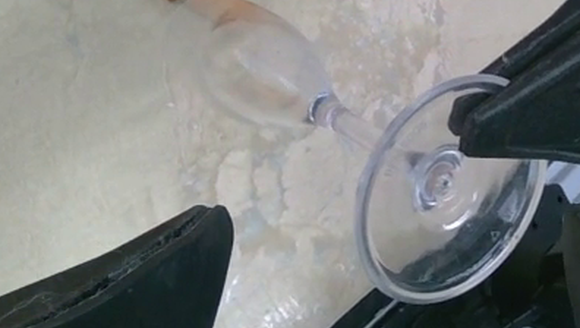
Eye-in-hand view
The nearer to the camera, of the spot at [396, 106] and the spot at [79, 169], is the spot at [79, 169].
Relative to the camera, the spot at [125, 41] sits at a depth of sixteen inches.
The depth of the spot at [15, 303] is four inches.
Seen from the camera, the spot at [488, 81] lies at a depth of seven inches.
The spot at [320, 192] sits seventeen inches from the camera.
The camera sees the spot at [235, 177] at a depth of sixteen inches.
